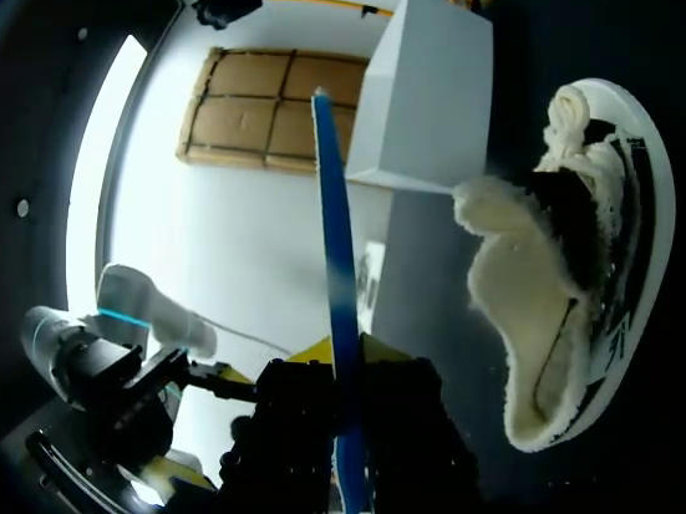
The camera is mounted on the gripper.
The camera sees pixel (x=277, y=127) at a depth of 1.31 m.
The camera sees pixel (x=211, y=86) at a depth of 1.24 m.
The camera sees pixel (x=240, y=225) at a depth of 1.48 m.
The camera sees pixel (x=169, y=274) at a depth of 1.47 m.
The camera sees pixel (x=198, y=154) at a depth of 1.30 m.
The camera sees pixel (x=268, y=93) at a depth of 1.28 m.
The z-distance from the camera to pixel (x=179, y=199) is 1.42 m.
